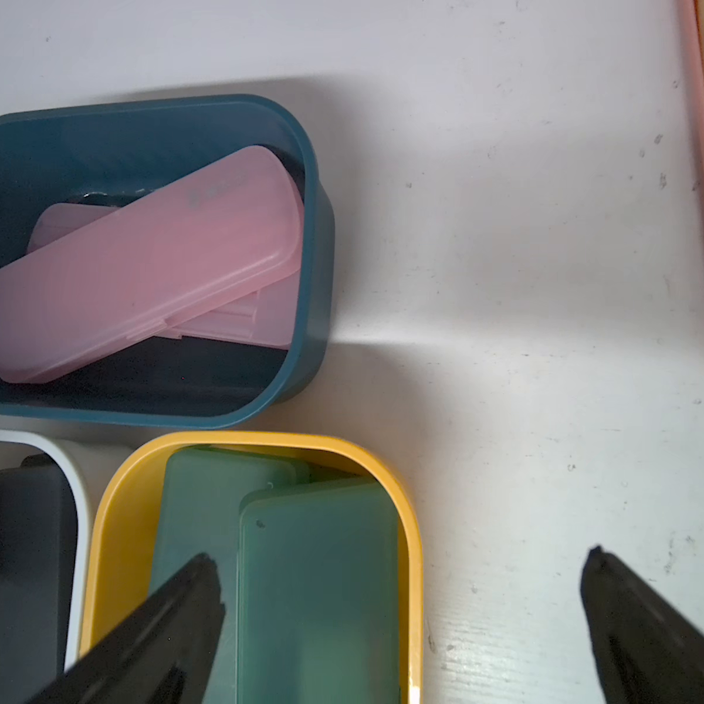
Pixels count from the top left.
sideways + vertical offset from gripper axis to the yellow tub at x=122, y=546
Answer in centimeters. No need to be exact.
left by 14 centimeters, then down by 8 centimeters
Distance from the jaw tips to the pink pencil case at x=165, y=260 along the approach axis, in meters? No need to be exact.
about 0.17 meters
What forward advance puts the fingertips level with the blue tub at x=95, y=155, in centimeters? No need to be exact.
about 23 centimeters
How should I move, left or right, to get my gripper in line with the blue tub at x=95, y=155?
left
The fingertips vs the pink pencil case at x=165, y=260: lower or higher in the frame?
lower
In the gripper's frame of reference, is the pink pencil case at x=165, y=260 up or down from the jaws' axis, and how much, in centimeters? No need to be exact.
up by 3 centimeters
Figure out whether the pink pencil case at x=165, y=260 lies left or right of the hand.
left
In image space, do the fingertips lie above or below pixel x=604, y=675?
above
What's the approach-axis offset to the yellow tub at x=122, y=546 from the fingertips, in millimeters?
about 73 millimeters
